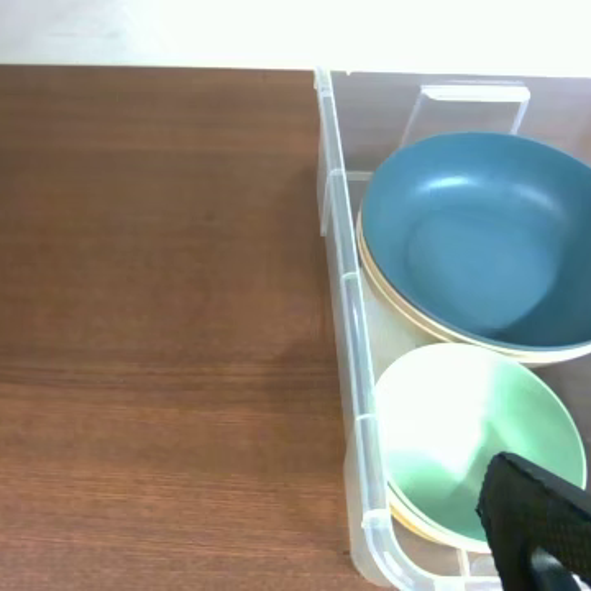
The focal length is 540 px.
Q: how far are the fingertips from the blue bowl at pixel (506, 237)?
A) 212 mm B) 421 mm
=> B)
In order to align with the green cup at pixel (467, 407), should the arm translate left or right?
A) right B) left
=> A)
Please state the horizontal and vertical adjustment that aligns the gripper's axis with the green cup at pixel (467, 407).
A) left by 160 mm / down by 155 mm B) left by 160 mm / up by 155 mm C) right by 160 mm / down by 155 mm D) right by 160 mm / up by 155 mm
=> C)
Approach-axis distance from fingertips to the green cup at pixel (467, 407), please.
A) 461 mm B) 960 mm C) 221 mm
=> C)
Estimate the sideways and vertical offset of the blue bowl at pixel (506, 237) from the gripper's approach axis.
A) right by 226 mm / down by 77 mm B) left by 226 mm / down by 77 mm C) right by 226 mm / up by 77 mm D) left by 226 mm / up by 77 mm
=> A)
